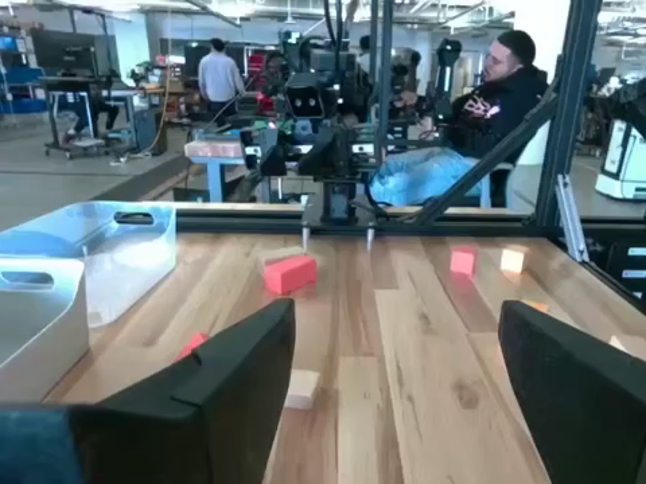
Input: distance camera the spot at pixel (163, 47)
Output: 157.6 inches.
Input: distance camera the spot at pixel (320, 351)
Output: 17.0 inches.
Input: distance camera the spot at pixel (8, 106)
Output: 168.8 inches.
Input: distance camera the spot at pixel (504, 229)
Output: 29.1 inches.
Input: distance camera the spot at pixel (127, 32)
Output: 158.1 inches.
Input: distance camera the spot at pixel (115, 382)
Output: 15.4 inches.
